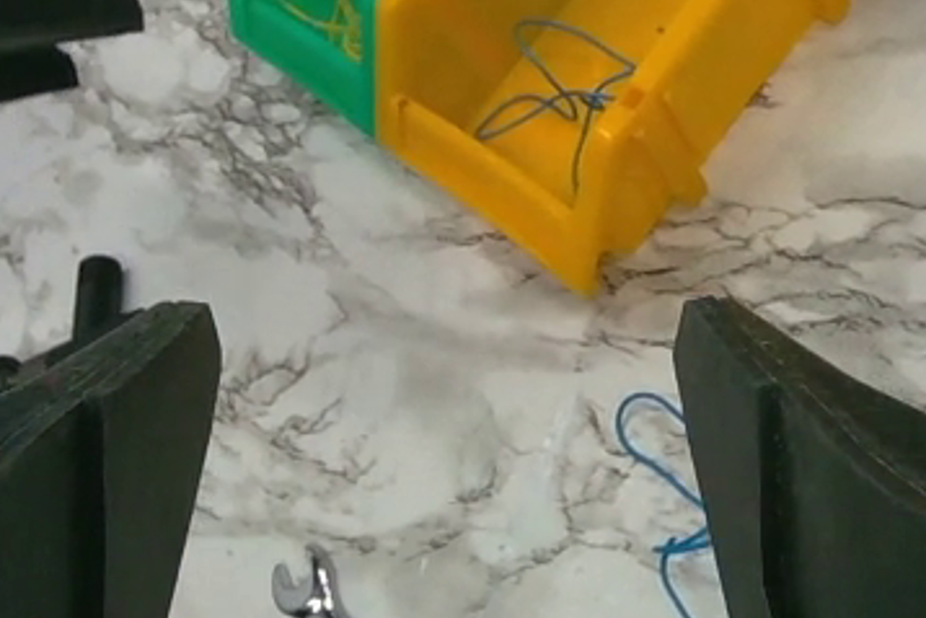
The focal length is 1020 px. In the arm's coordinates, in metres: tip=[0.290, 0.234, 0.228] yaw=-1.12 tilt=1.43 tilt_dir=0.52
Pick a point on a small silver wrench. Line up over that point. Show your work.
Small silver wrench: pixel (314, 601)
Spot straight below the gripper: (766, 575)
Error right in the image ≈ -0.165 m
Error up in the image ≈ 0.005 m (measured parallel to the ground, though from here the point appears below the landing spot)
Image right, in the arm's axes = (cos(yaw), sin(yaw)) = (cos(-1.12), sin(-1.12)) = (0.436, -0.900)
Image up, in the arm's axes = (-sin(yaw), cos(yaw)) = (0.900, 0.436)
Move = error right × image right + error up × image up = -0.165 × (0.436, -0.900) + 0.005 × (0.900, 0.436) = (-0.067, 0.151) m
New position = tip + move = (0.290, 0.234) + (-0.067, 0.151) = (0.223, 0.385) m
Length of the move = √((-0.067)² + 0.151²) = 0.165 m
Lined up already (within 0.02 m)? 0.165 ≥ 0.02, so no
